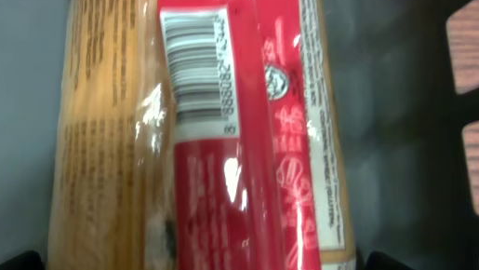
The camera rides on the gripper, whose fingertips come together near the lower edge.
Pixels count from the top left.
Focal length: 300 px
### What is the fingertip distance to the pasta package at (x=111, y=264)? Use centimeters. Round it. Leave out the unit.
3

